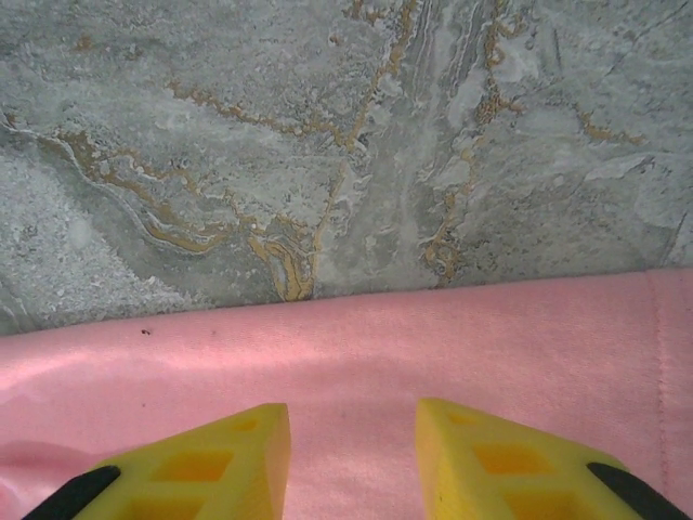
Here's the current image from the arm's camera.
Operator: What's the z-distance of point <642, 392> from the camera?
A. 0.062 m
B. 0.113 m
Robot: B. 0.113 m
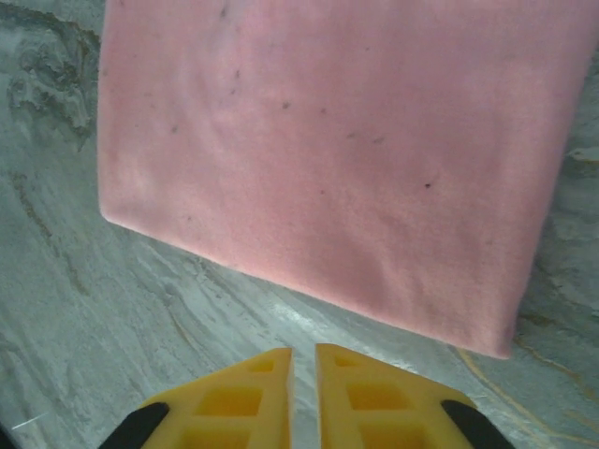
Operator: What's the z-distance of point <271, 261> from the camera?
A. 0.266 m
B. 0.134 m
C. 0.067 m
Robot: B. 0.134 m
